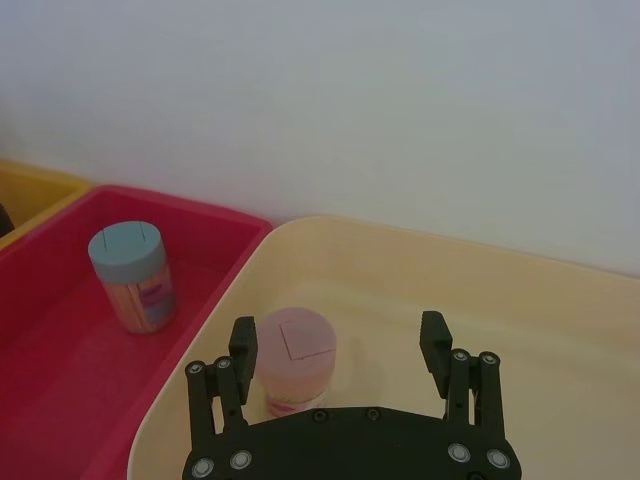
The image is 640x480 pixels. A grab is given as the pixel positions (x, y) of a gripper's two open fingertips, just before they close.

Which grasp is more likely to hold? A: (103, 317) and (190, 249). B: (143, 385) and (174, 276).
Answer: A

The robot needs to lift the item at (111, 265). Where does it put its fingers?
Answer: [[86, 289], [181, 256]]

